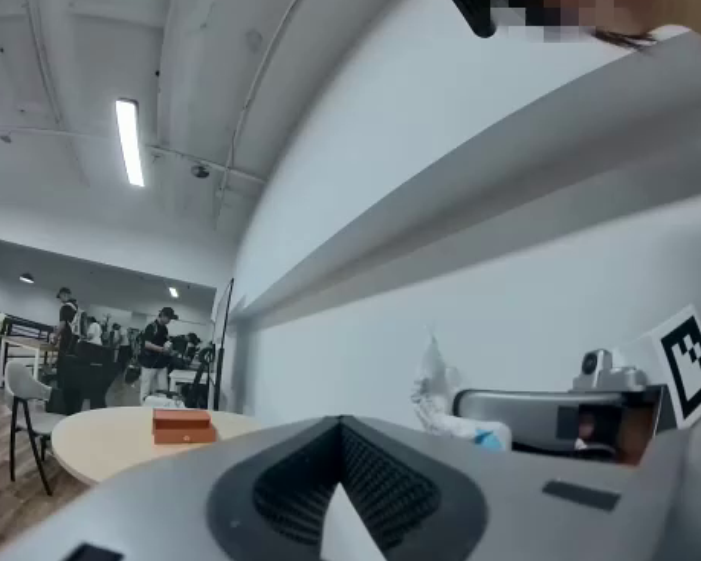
[request] Am I right that the point at (347, 130) is closer to the camera than the point at (432, 213), or not? True or false?
[reply] False.
[request] Am I right that the point at (385, 156) is closer to the camera than the point at (526, 168), or not? True or false?
[reply] False.
[request] Am I right that the point at (376, 142) is closer to the camera than the point at (538, 347), or not? True or false?
[reply] False.
[request] Find the depth of the point at (219, 324). In m, please. Round it.
[reply] 2.02
[request] Kindly provide the distance between the point at (347, 130) and the point at (432, 213). In m, please. Round it.
[reply] 0.55
